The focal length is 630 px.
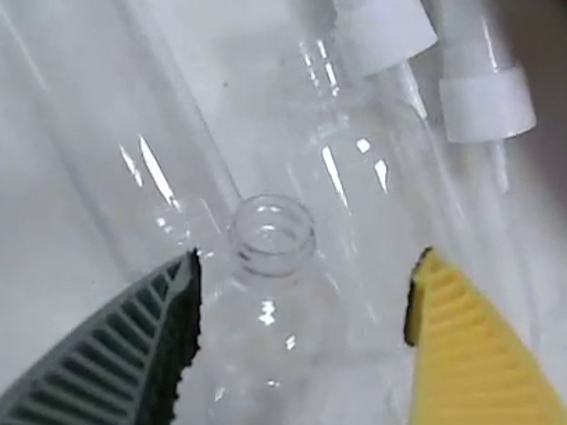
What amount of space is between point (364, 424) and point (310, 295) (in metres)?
0.051

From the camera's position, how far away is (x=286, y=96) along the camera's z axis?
18.8 centimetres

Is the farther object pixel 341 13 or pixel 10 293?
pixel 10 293

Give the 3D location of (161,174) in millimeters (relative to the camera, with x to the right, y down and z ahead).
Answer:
(-39, -12, 197)

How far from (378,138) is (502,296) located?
0.066 meters

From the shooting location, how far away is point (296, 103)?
0.620 ft

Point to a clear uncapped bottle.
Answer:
[268, 303]

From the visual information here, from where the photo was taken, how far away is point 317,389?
218 millimetres

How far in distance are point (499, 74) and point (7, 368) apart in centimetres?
18.7

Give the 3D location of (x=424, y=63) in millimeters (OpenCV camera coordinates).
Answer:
(41, -44, 183)

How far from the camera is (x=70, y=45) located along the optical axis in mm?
185

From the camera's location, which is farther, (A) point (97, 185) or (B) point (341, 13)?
(A) point (97, 185)

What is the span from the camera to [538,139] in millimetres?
191

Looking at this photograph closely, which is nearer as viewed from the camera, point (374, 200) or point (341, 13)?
point (341, 13)

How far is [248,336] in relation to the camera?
0.213 meters

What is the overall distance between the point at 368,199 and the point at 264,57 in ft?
0.179

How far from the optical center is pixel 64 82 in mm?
189

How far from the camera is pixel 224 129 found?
7.57 inches
